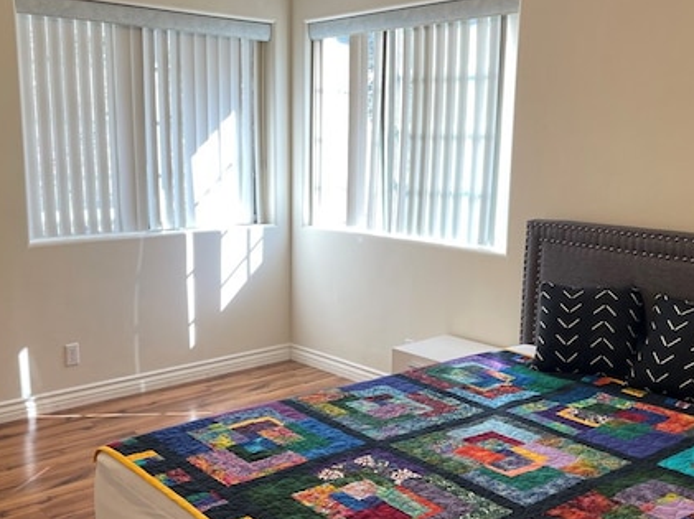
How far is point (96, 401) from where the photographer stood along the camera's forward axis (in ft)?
13.9

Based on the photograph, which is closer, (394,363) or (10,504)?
(10,504)

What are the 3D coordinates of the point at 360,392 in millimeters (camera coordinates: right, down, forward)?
(50, 511, 2849)

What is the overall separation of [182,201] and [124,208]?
38 centimetres

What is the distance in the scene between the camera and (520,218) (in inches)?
148

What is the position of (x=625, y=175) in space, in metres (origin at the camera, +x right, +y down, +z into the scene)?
(1.22, -0.37, 3.34)

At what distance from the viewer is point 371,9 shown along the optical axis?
4394mm

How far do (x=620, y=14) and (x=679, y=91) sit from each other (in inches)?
17.3

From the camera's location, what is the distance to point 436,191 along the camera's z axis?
4.25 metres

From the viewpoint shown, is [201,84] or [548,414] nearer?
[548,414]

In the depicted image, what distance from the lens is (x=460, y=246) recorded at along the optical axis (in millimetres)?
4107

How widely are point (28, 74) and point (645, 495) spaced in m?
3.50

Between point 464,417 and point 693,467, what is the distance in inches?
28.6

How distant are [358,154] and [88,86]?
1637 mm

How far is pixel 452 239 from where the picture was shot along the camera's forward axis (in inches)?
165

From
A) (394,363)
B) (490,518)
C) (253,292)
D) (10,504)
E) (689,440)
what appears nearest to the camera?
(490,518)

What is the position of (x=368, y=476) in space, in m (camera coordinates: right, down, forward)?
(0.06, 0.62, 2.12)

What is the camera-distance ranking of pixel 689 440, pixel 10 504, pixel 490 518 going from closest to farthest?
pixel 490 518 → pixel 689 440 → pixel 10 504

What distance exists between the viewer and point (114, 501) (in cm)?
214

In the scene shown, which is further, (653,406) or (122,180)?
(122,180)

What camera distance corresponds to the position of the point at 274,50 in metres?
4.89

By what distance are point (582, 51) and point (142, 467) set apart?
2.61 m

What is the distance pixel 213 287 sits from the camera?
474cm
